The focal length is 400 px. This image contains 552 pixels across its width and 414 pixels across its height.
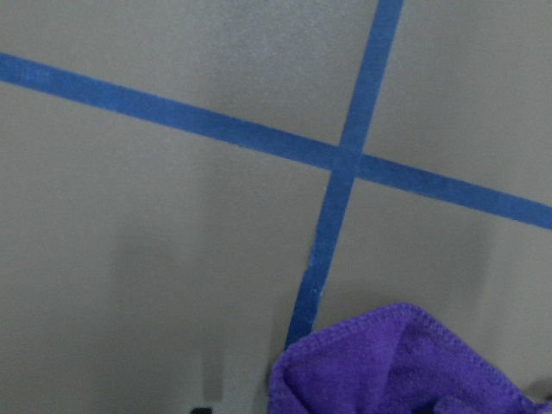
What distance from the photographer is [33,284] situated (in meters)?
0.150

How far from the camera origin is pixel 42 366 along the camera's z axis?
15.3 cm

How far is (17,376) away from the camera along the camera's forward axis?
0.498ft

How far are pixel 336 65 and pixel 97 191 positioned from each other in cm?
10.4

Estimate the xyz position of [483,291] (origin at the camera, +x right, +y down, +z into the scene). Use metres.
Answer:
(0.088, 0.037, 0.169)

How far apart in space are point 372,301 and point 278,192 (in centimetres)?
6.0

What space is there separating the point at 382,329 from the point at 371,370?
0.64 inches

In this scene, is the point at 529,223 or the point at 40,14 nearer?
the point at 40,14

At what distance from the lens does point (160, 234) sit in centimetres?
15.4

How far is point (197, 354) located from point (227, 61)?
0.377ft

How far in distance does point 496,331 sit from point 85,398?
0.561 feet

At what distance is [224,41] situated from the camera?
152 mm

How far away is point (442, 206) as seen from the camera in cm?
16.5

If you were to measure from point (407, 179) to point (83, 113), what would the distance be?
0.128 m

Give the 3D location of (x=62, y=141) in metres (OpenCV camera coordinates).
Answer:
(-0.080, -0.024, 0.148)

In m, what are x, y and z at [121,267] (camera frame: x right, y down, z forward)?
(-0.060, 0.024, 0.153)

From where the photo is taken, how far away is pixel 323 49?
0.511ft

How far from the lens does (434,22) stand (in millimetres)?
159

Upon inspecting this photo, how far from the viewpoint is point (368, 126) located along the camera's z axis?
159 millimetres
